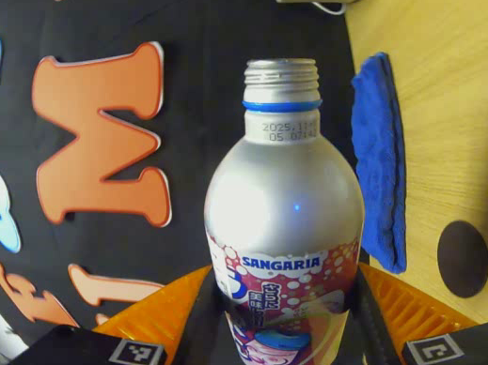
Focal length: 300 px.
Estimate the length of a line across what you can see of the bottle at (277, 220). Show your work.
True size ≈ 5.5 cm
Opposite edges: (205, 220), (362, 220)
Apparent size = 362 - 205 = 157 px
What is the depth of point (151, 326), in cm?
7.9
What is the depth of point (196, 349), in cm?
7.6
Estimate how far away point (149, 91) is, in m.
0.471
